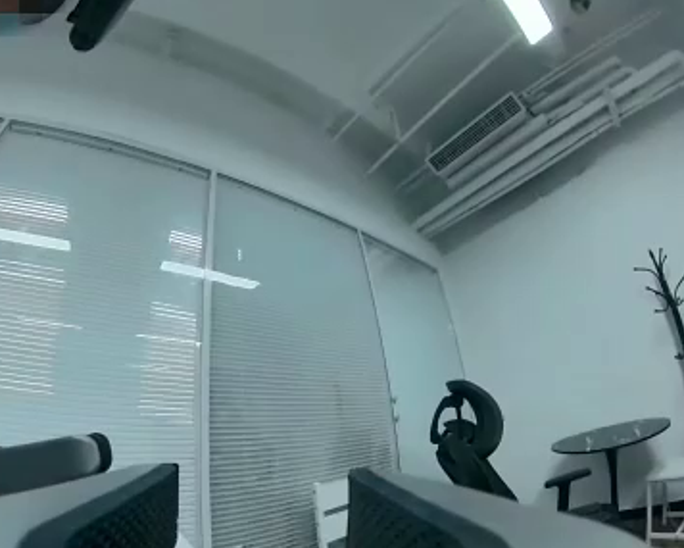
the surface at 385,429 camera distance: 1.44 m
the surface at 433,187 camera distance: 3.09 m
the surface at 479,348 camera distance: 2.48 m
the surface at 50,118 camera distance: 0.92 m
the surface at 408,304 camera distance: 2.21 m
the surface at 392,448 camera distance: 1.42 m
